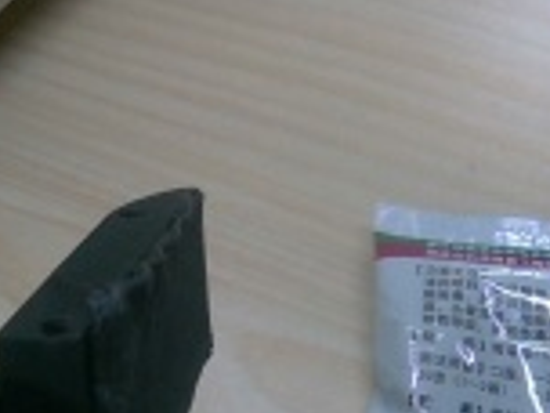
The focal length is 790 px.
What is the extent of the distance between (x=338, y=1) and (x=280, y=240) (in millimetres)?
87

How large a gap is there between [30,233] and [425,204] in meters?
0.093

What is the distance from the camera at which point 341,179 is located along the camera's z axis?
0.193 meters

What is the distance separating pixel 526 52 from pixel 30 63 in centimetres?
13.8

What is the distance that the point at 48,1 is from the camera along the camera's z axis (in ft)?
0.799

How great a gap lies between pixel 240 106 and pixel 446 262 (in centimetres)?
7.6

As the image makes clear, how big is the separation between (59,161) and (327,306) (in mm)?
80

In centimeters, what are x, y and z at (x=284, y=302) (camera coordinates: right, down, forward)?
(0.3, 2.1, 17.4)

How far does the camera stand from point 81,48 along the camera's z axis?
230mm

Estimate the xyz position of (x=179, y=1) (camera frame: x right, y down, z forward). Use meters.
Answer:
(-0.028, -0.061, 0.239)

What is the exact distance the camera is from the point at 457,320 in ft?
0.507

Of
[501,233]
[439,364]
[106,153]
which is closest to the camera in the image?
[439,364]

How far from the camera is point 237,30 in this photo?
22.9 centimetres

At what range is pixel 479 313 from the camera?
15.5 cm

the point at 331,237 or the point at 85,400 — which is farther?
the point at 331,237

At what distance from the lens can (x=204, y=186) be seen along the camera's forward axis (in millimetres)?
196

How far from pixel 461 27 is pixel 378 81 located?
3.3 centimetres

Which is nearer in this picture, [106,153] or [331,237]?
[331,237]

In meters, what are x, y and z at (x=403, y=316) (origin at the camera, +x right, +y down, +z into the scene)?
(0.026, 0.022, 0.156)

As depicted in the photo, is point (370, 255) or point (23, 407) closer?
point (23, 407)

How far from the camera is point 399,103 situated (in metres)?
0.206

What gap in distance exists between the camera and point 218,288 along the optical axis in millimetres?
178

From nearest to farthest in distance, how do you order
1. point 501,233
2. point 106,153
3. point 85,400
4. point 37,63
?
point 85,400 < point 501,233 < point 106,153 < point 37,63
